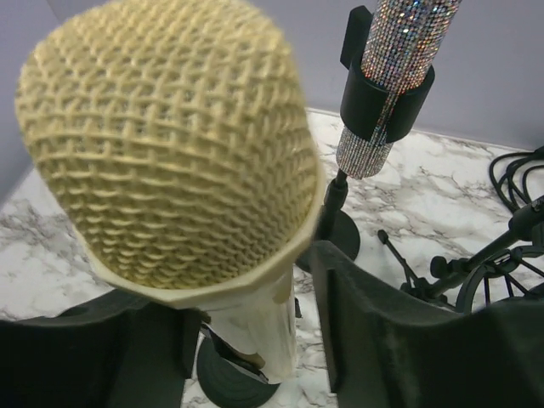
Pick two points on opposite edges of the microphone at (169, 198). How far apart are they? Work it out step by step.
True size ≈ 5.5 cm
Edge pixels: (73, 223), (318, 160)
Size in the image = √((318 - 73)² + (223 - 160)²) = 253 px
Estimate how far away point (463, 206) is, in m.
0.53
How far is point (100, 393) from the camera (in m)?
0.07
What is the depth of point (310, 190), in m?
0.08
